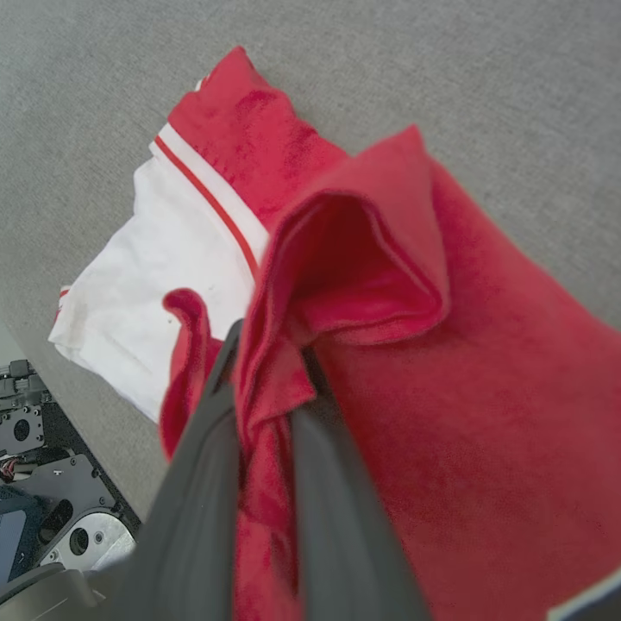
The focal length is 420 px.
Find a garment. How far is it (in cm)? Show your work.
Location: (238, 153)
Endpoints: (101, 376), (284, 94)
Size in pixels = √((284 - 101)² + (376 - 94)²) = 336 px
Physical size ≈ 16.2 cm
Distance = focal length × physical size / size in pixels = 420 × 16.2 / 336 = 20.2 cm
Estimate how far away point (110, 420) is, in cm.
22.5
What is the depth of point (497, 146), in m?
0.168
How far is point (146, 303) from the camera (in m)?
0.206
